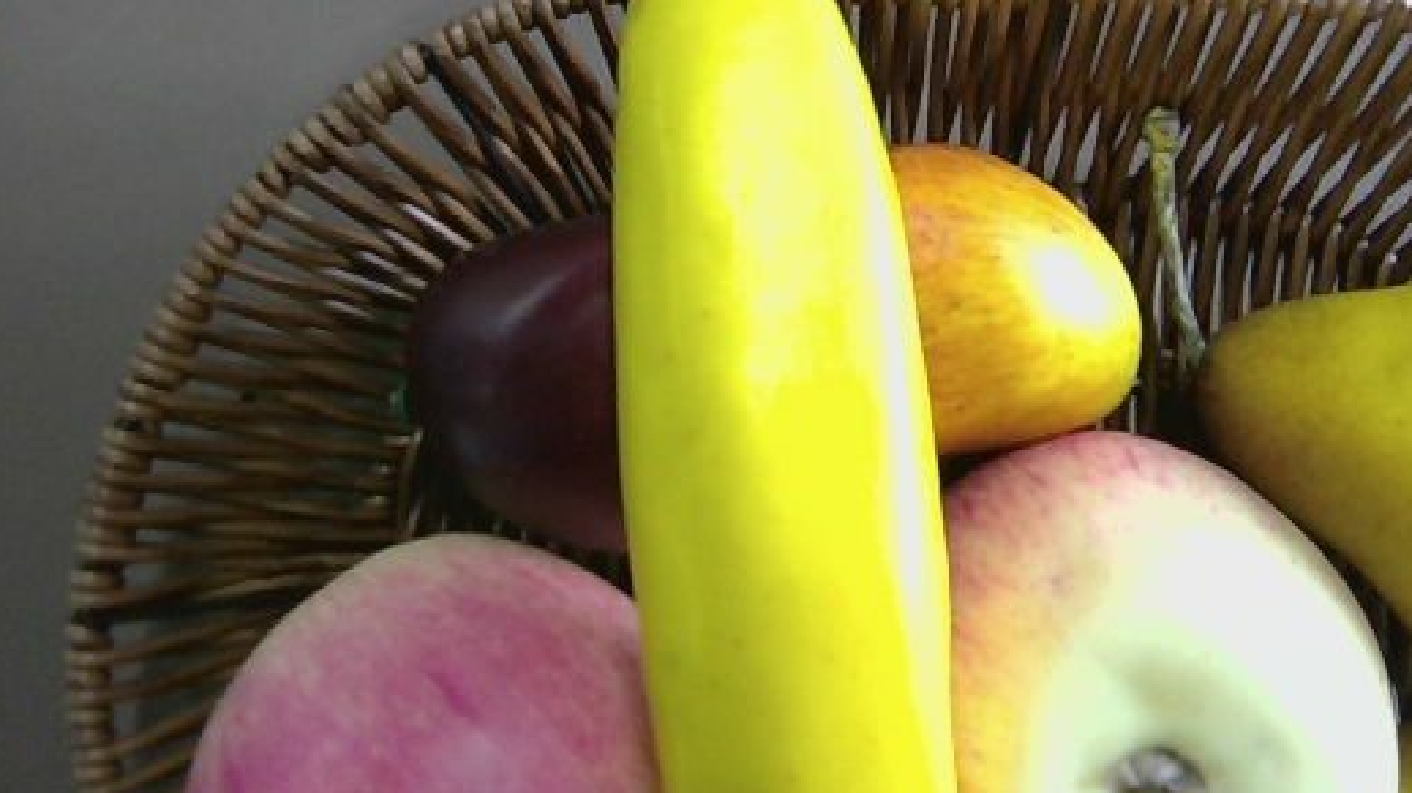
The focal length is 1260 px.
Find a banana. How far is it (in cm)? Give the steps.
Location: (783, 502)
Edge pixels: (620, 404), (921, 375)
Apparent span = sqrt((921 - 620)**2 + (404 - 375)**2) = 302 px
Actual span ~ 3.8 cm
Distance from the camera = focal length * actual span / apparent span = 1260 * 3.8 / 302 = 15.9 cm
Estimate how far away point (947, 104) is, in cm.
23.1
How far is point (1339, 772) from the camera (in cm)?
17.0
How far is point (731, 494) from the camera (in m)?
0.15
